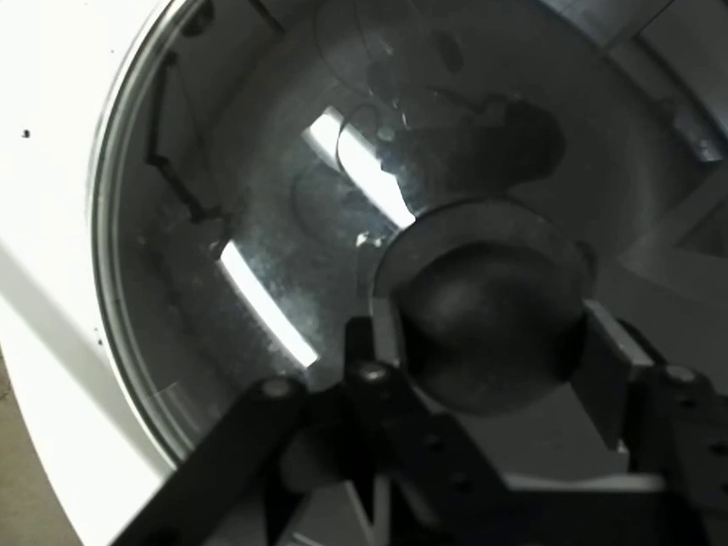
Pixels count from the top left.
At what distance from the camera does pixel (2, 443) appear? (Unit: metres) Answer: 1.286m
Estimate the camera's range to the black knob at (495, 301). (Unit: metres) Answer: 0.152m
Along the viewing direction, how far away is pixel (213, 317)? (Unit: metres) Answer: 0.232m
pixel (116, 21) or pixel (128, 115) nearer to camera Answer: pixel (128, 115)
